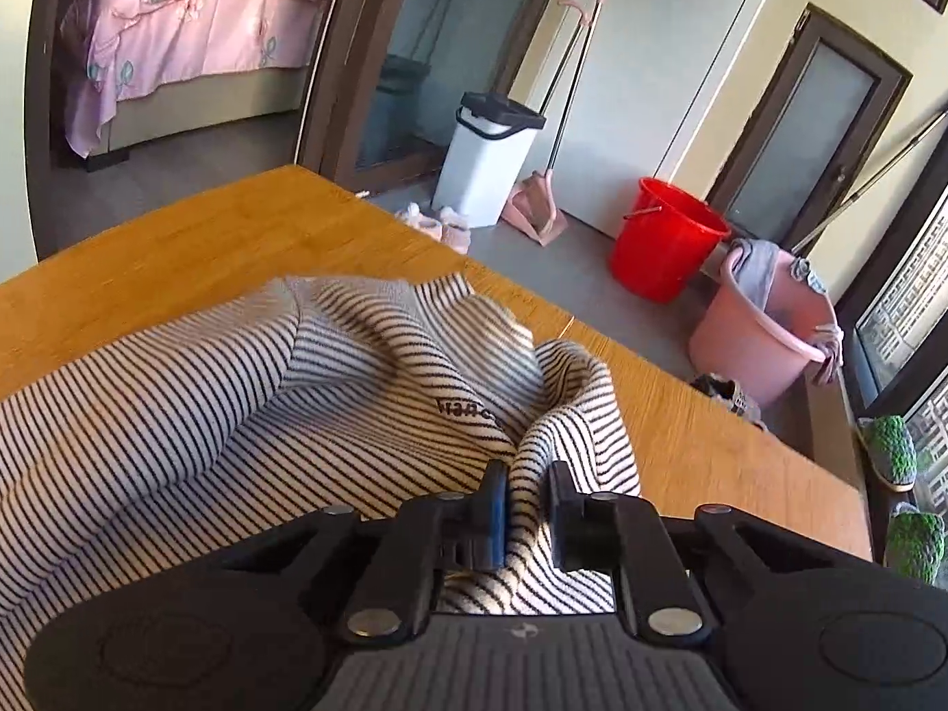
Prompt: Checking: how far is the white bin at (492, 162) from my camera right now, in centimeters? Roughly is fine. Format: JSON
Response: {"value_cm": 140}

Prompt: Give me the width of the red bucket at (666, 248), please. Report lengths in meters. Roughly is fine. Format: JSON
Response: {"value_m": 0.29}

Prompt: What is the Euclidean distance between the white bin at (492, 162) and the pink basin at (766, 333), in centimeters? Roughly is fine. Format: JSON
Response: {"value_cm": 90}

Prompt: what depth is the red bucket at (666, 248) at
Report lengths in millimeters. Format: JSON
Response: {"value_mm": 1530}

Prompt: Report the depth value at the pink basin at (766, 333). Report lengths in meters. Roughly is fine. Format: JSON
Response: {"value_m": 1.22}

